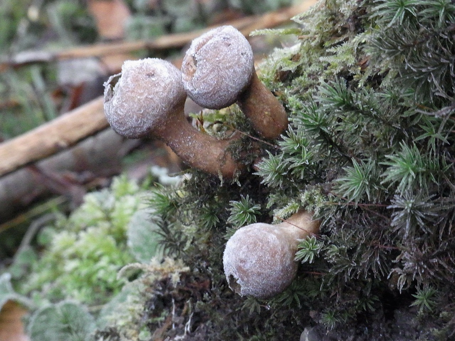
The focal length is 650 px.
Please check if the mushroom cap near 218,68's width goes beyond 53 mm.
no
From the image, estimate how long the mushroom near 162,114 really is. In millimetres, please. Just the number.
52
